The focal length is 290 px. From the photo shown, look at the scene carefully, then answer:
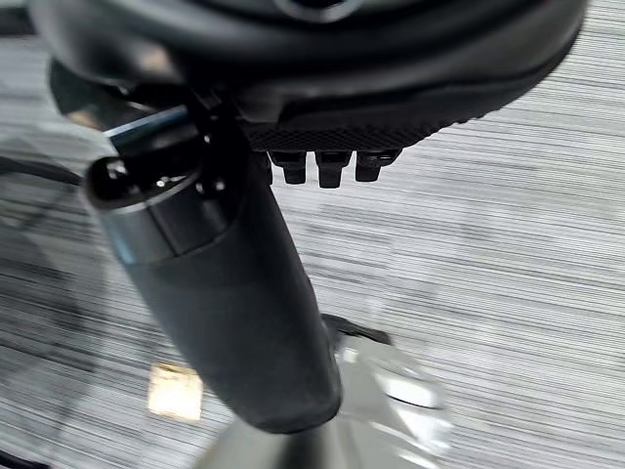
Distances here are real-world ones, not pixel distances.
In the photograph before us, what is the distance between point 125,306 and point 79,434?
34.3cm

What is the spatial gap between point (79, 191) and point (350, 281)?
0.715 meters

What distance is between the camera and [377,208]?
0.601 metres

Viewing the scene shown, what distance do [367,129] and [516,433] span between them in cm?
69.6

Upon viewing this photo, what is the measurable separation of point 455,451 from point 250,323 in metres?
0.680

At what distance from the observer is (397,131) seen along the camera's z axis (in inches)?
2.83

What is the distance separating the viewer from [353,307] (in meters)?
0.601

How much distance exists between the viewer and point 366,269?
59.9 cm

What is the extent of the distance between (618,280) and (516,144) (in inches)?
11.91

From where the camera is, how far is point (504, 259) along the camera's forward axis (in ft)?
1.809

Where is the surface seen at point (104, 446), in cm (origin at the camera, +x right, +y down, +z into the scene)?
(-49.4, 48.6, 69.4)

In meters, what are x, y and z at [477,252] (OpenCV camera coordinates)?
(0.317, 0.019, 0.561)

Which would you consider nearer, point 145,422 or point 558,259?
point 558,259

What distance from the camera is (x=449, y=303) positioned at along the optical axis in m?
0.566

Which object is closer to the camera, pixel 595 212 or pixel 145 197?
pixel 145 197

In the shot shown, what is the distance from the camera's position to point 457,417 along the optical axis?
0.554m

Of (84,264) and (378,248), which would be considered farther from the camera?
(84,264)

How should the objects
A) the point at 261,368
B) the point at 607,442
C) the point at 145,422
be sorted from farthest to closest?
the point at 145,422, the point at 607,442, the point at 261,368

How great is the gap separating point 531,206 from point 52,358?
113.8 centimetres

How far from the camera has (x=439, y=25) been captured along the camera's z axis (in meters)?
0.043

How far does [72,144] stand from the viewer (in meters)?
0.764

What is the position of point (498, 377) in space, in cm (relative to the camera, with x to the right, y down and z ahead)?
(34.8, 25.0, 54.3)

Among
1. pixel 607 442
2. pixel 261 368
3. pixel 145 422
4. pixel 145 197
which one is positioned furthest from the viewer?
pixel 145 422
